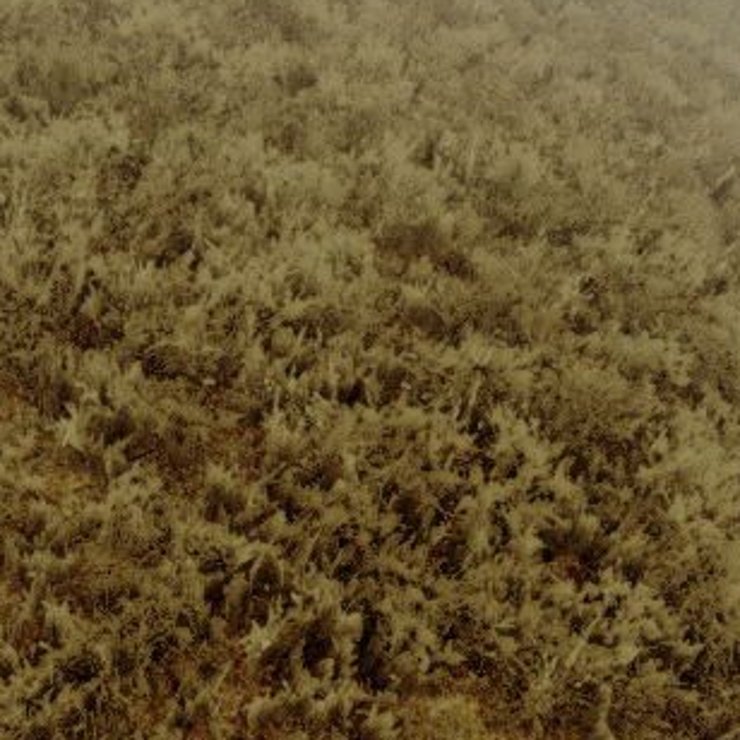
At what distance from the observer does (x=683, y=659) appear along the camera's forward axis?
143 inches

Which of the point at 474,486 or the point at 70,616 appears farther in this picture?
the point at 474,486

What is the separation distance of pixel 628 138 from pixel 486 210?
2378 mm

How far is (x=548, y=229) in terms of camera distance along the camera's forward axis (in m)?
5.45

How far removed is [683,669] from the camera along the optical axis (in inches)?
136

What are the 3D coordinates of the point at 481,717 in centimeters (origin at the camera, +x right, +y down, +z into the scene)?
(49, 146, 343)

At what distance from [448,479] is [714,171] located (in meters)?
5.43

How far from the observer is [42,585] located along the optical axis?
3.20 meters

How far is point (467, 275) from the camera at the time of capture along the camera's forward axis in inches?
215

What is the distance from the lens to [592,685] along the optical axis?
349 cm

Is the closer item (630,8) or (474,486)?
(474,486)

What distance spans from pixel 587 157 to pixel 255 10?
3217 millimetres

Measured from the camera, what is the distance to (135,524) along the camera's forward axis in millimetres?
3197

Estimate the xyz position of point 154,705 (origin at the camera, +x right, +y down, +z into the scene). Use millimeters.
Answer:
(-804, 1251, 3137)

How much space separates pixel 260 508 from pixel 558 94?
210 inches

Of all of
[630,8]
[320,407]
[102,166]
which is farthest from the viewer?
[630,8]

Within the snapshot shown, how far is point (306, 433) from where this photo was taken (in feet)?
12.6

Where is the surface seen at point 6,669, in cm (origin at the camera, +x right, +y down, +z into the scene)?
(-130, 106, 300)

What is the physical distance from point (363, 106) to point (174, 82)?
147 cm

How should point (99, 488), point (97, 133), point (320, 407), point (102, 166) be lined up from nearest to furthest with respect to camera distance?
point (99, 488) → point (320, 407) → point (97, 133) → point (102, 166)

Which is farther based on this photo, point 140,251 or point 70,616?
point 140,251

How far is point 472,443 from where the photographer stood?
13.2 ft

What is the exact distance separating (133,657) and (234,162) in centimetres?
321
